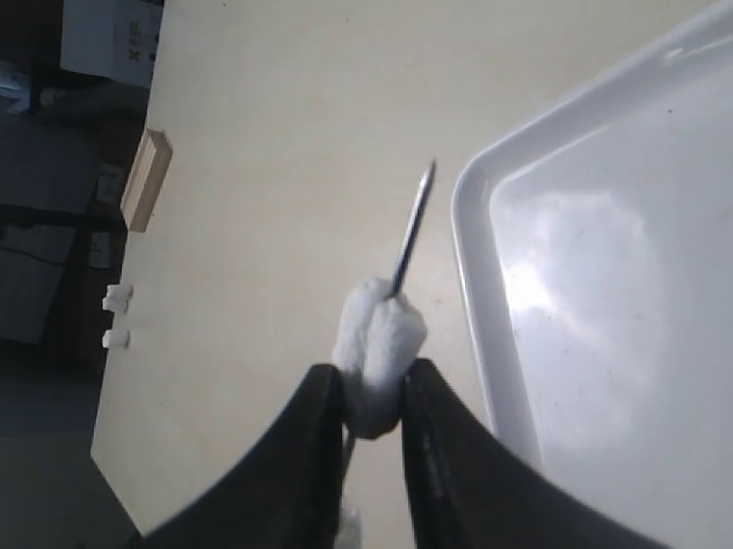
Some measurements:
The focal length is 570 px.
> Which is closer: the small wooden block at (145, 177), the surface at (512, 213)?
surface at (512, 213)
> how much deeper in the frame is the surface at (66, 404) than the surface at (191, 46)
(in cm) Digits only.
88.2
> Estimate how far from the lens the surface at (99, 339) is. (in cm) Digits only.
161.8
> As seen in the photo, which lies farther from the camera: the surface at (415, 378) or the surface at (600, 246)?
surface at (600, 246)
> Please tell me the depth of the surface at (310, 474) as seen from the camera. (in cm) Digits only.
7.9
